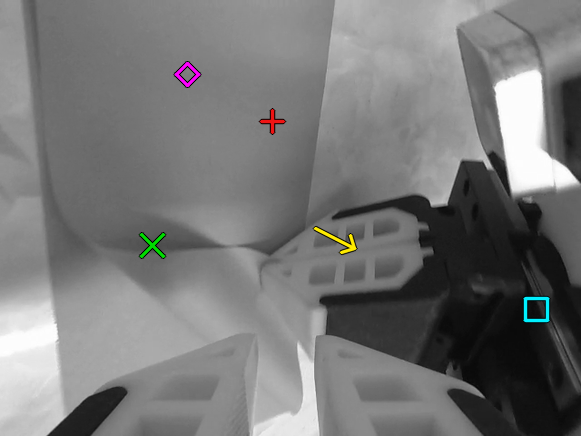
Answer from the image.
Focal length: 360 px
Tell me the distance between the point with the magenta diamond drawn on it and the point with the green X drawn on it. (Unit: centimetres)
5.6
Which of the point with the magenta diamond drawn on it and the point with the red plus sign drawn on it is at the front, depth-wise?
point with the magenta diamond drawn on it
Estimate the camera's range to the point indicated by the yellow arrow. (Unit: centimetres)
12.9
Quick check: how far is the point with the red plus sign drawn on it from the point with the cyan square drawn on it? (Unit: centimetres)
10.2
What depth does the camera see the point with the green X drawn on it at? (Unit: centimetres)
11.9
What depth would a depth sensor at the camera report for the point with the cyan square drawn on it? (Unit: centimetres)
9.5
